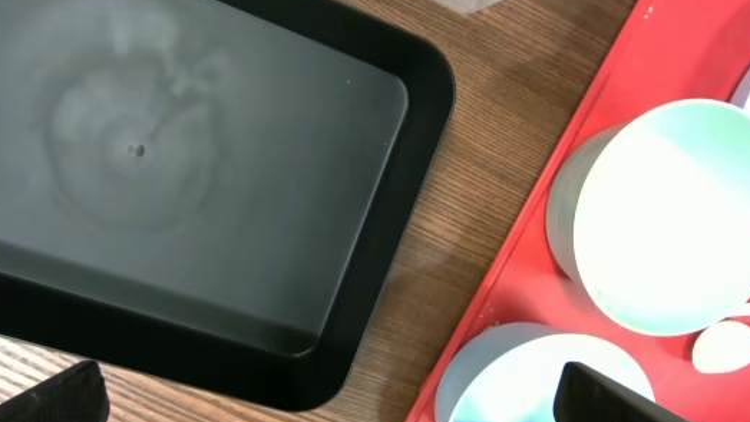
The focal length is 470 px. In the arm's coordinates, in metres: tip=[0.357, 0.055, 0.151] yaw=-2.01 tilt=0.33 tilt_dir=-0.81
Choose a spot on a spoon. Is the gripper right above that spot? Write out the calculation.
Spoon: at (730, 343)
Spot straight below the gripper: (295, 239)
Gap right in the picture ≈ 0.275 m
Gap up in the picture ≈ -0.070 m
Picture right, in the arm's axes = (cos(yaw), sin(yaw)) = (cos(-2.01), sin(-2.01)) = (-0.425, -0.905)
Picture up, in the arm's axes = (-sin(yaw), cos(yaw)) = (0.905, -0.425)
Move = gap right * picture right + gap up * picture up = 0.275 * (-0.425, -0.905) + (-0.070) * (0.905, -0.425) = (-0.180, -0.219) m
New position = tip + move = (0.357, 0.055) + (-0.180, -0.219) = (0.177, -0.164) m
Length of the move = sqrt((-0.180)^2 + (-0.219)^2) = 0.283 m
Lined up (within 0.02 m)? 0.283 >= 0.02, so no
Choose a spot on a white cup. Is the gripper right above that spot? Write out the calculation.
White cup: at (667, 203)
Spot straight below the gripper: (295, 239)
Gap right in the picture ≈ 0.219 m
Gap up in the picture ≈ 0.020 m
Picture right, in the arm's axes = (cos(yaw), sin(yaw)) = (cos(-2.01), sin(-2.01)) = (-0.425, -0.905)
Picture up, in the arm's axes = (-sin(yaw), cos(yaw)) = (0.905, -0.425)
Move = gap right * picture right + gap up * picture up = 0.219 * (-0.425, -0.905) + 0.020 * (0.905, -0.425) = (-0.075, -0.207) m
New position = tip + move = (0.357, 0.055) + (-0.075, -0.207) = (0.282, -0.152) m
Length of the move = sqrt((-0.075)^2 + (-0.207)^2) = 0.220 m
Lined up (within 0.02 m)? 0.220 >= 0.02, so no
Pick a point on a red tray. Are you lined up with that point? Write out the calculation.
Red tray: at (711, 13)
Spot straight below the gripper: (295, 239)
Gap right in the picture ≈ 0.236 m
Gap up in the picture ≈ 0.128 m
Picture right, in the arm's axes = (cos(yaw), sin(yaw)) = (cos(-2.01), sin(-2.01)) = (-0.425, -0.905)
Picture up, in the arm's axes = (-sin(yaw), cos(yaw)) = (0.905, -0.425)
Move = gap right * picture right + gap up * picture up = 0.236 * (-0.425, -0.905) + 0.128 * (0.905, -0.425) = (0.016, -0.268) m
New position = tip + move = (0.357, 0.055) + (0.016, -0.268) = (0.373, -0.213) m
Length of the move = sqrt(0.016^2 + (-0.268)^2) = 0.268 m
Lined up (within 0.02 m)? 0.268 >= 0.02, so no
